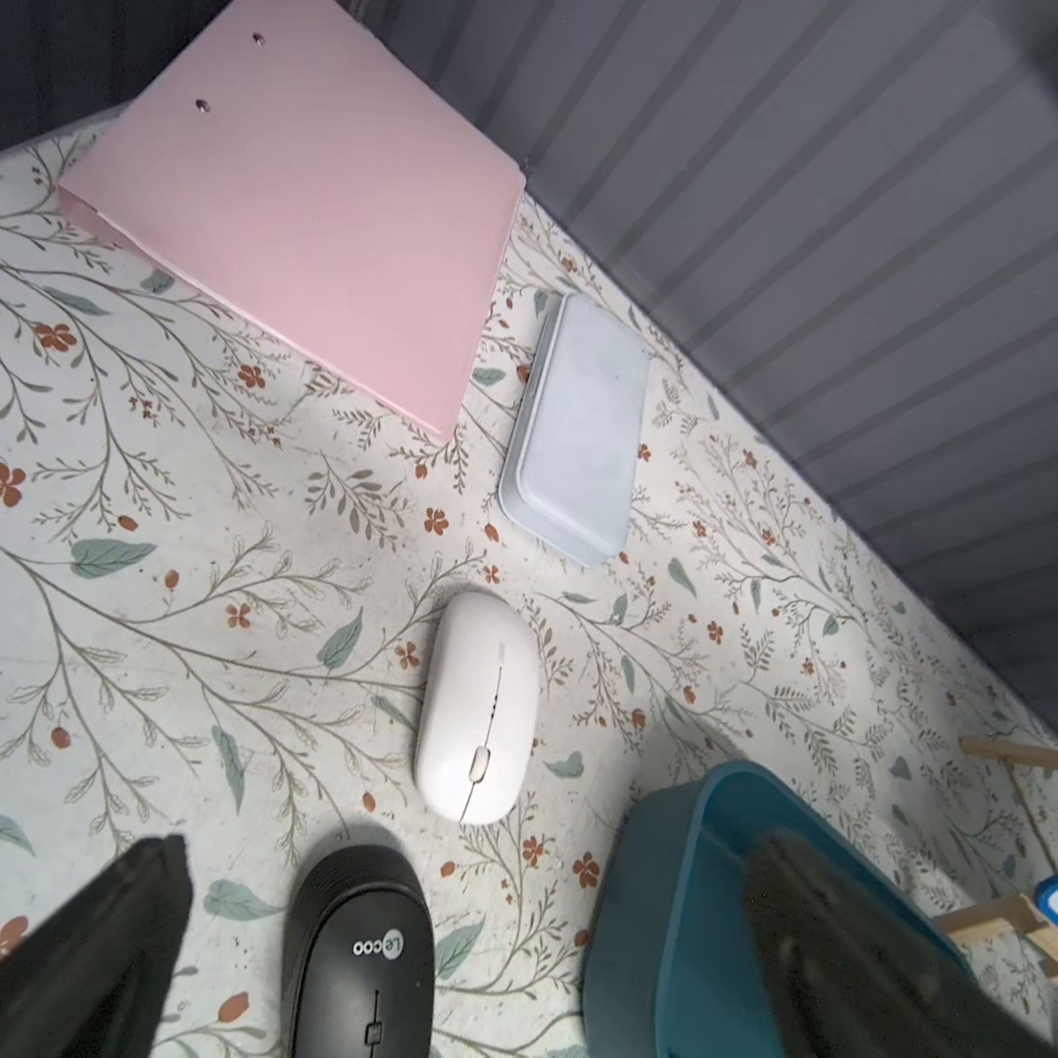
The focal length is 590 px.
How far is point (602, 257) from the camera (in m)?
0.585
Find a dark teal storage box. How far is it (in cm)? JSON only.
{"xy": [663, 979], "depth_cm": 24.4}
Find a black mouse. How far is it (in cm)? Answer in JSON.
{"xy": [357, 927], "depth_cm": 22.9}
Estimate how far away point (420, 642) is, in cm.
32.1
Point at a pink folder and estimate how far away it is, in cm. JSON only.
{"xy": [286, 174], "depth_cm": 37.9}
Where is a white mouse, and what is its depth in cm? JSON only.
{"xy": [487, 666], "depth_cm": 29.9}
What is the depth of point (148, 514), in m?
0.276
